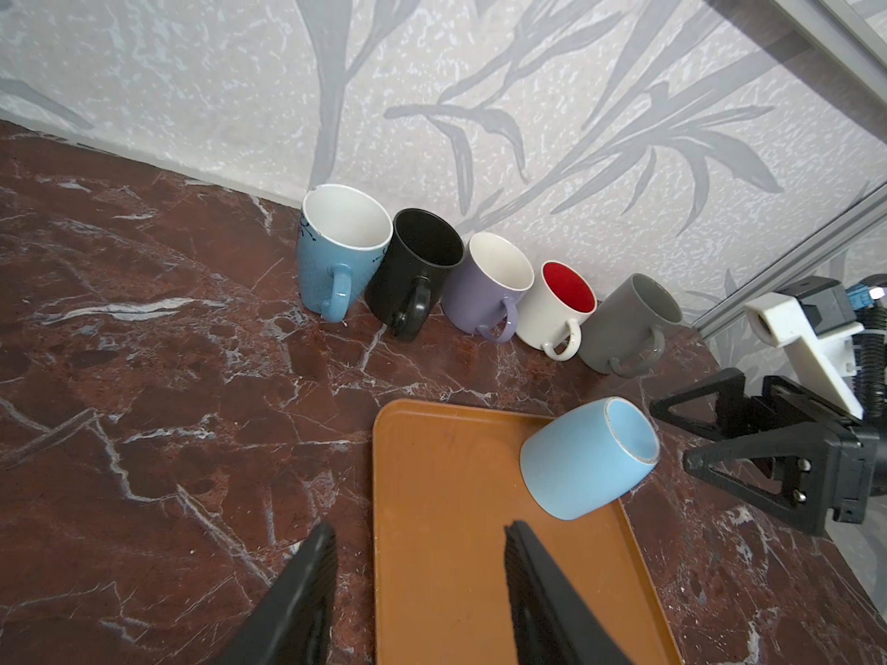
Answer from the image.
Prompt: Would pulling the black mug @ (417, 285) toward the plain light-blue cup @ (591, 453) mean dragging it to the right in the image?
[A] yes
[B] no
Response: [A] yes

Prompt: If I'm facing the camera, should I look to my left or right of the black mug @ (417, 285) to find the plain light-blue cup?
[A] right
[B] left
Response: [B] left

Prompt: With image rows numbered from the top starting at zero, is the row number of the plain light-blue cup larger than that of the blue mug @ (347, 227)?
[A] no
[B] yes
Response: [B] yes

